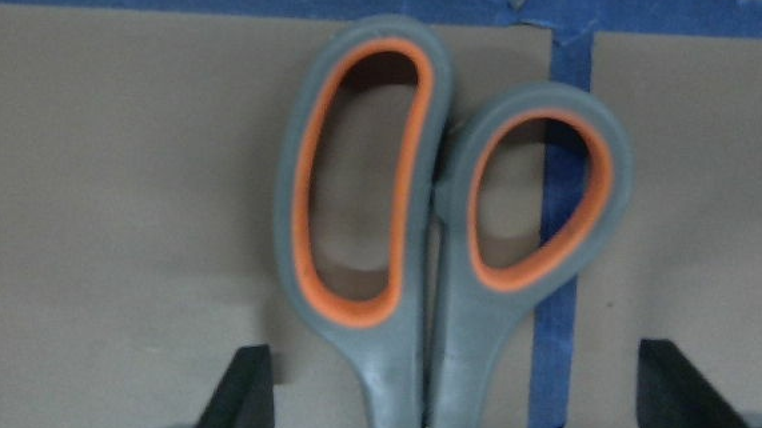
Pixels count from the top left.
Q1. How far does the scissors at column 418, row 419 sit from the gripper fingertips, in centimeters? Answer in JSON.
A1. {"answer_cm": 1.9}

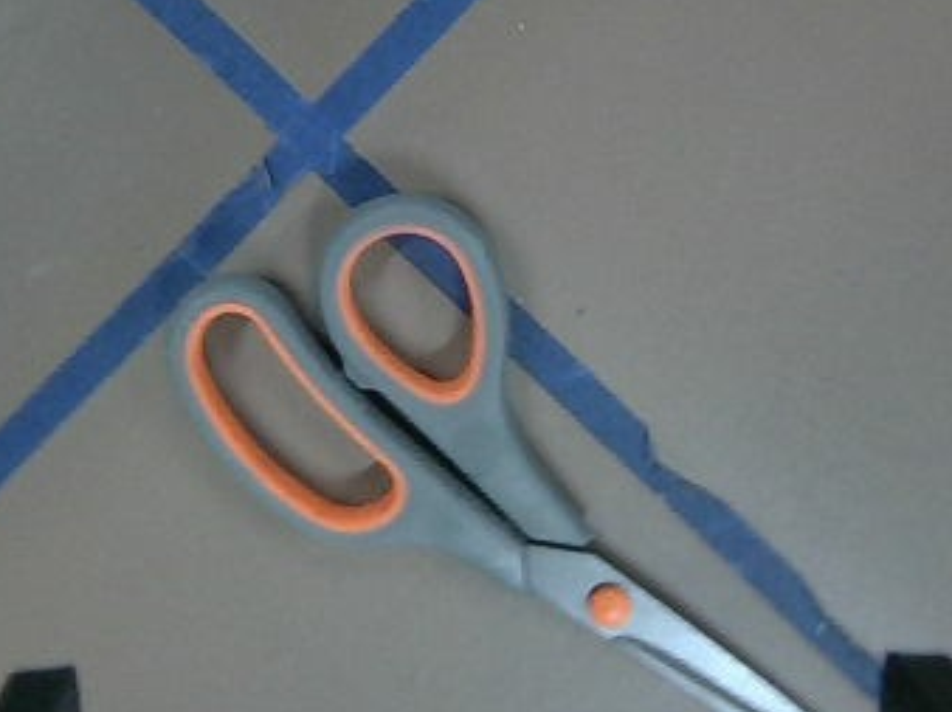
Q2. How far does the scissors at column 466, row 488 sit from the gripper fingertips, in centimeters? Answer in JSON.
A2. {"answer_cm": 14.2}

